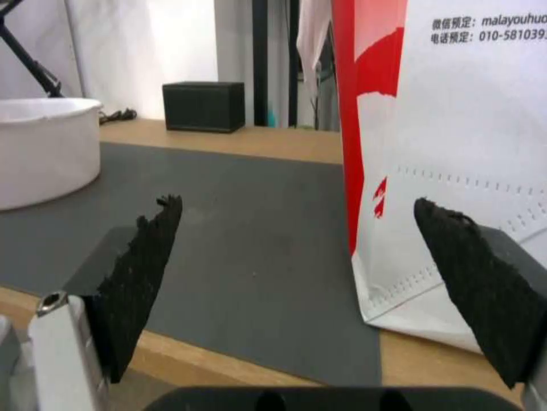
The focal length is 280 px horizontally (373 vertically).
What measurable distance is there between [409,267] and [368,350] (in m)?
0.054

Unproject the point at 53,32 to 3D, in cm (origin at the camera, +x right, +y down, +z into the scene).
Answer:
(-74.0, -43.9, 92.1)

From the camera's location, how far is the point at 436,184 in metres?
0.183

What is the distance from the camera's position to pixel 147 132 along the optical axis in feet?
2.577

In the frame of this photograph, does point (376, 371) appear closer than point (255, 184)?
Yes

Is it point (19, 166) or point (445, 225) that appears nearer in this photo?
point (445, 225)

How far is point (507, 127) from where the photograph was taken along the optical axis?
0.527 ft

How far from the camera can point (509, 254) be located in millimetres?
82

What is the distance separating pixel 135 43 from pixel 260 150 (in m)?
0.587

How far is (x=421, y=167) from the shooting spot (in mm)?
185

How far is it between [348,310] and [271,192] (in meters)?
0.220

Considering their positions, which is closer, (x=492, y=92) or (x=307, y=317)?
(x=492, y=92)

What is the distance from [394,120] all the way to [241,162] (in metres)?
0.387

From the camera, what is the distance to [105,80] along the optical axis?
959mm

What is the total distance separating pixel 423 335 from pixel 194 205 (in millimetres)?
299

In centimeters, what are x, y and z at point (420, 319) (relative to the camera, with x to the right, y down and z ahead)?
(10.7, 6.1, 20.0)

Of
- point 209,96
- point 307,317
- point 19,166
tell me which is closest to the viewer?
point 307,317

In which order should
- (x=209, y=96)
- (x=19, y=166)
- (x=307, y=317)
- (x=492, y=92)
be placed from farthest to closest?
(x=209, y=96)
(x=19, y=166)
(x=307, y=317)
(x=492, y=92)

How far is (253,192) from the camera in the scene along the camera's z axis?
430mm

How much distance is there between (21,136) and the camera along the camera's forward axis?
35.3cm

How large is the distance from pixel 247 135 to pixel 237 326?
563 mm

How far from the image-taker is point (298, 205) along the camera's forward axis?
0.392 metres

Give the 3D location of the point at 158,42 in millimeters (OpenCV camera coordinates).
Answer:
(-364, -389, 866)
